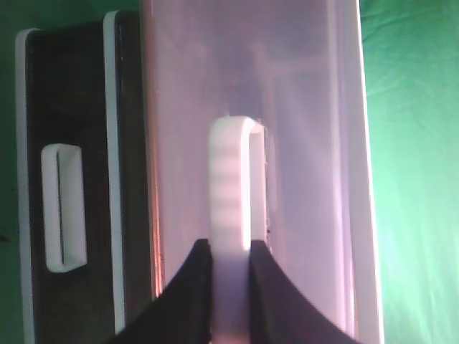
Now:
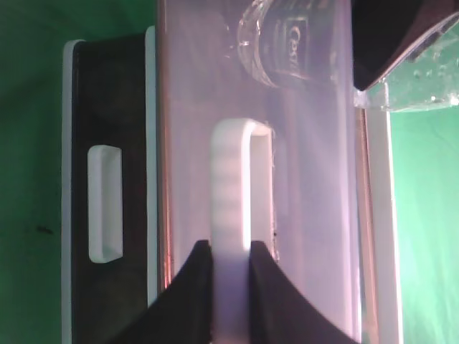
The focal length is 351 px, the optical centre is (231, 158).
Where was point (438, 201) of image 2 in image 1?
[421, 192]
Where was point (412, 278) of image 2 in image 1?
[395, 271]
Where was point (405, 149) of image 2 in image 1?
[387, 139]
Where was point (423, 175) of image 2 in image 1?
[405, 166]
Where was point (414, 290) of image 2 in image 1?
[398, 284]
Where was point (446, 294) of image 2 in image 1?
[430, 287]
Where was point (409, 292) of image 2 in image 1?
[393, 285]
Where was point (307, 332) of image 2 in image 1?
on the gripper
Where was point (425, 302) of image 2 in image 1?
[409, 296]
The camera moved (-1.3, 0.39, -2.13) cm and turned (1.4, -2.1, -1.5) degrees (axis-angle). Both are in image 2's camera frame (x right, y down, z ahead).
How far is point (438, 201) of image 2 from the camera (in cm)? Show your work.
Match in image 1: (421, 192)
Lens distortion: small
With the camera's turn undone = (421, 192) rotated by (-1.4, 2.1, 1.5) degrees = (437, 207)
Shift in y = 207 - 201 = 6 px, too small to triangulate
Depth ≈ 41.5 cm
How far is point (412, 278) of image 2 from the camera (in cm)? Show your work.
Match in image 1: (395, 271)
Lens distortion: small
With the camera's turn undone = (395, 271) rotated by (-1.4, 2.1, 1.5) degrees = (409, 287)
Shift in y = 287 - 278 = 9 px, too small to triangulate
Depth ≈ 40.9 cm
